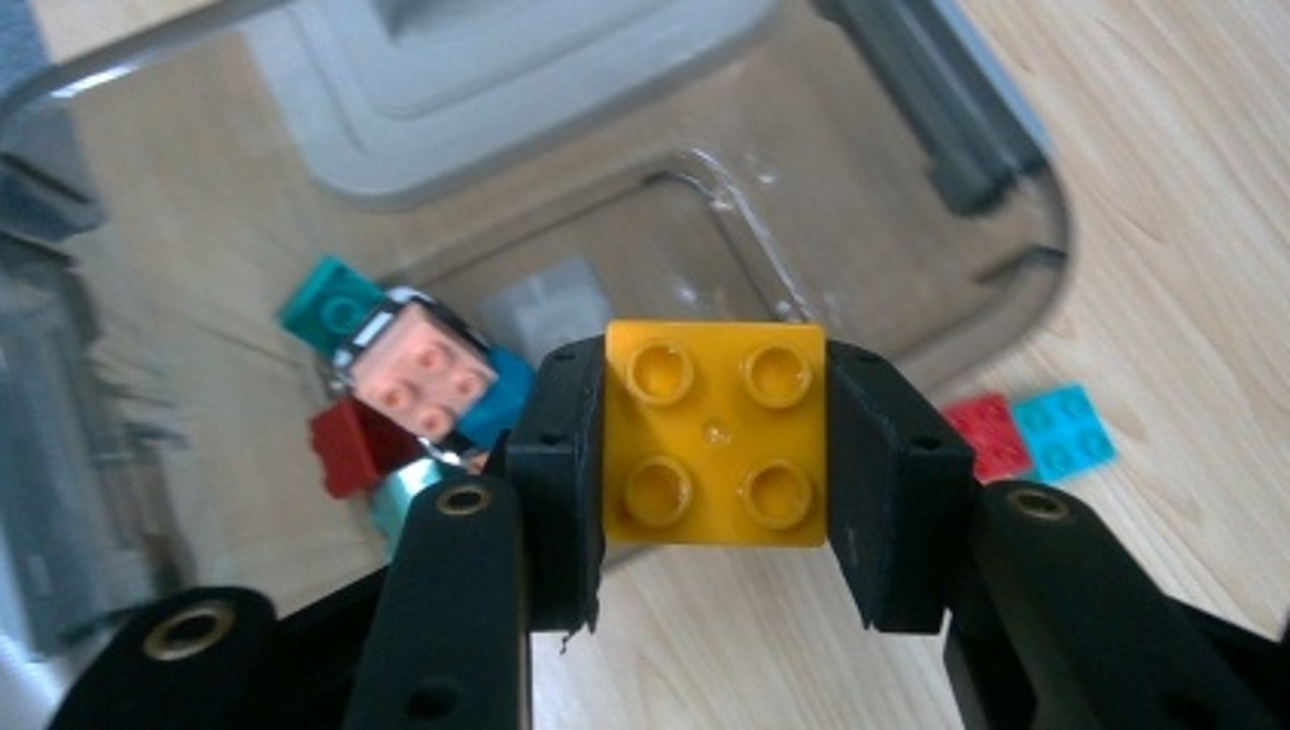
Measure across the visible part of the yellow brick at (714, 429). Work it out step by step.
Real span ≈ 3.3 cm
Endpoints: (714, 323), (714, 542)
Span in pixels = 542 − 323 = 219 px
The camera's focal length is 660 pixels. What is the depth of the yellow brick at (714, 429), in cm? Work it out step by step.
Depth = focal length × real span ÷ span in pixels = 660 × 3.3 ÷ 219 = 9.9 cm
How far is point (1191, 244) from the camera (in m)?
0.292
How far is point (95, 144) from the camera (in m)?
0.169
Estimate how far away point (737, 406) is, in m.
0.101
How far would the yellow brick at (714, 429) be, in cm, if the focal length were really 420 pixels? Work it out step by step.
Depth = focal length × real span ÷ span in pixels = 420 × 3.3 ÷ 219 = 6.3 cm
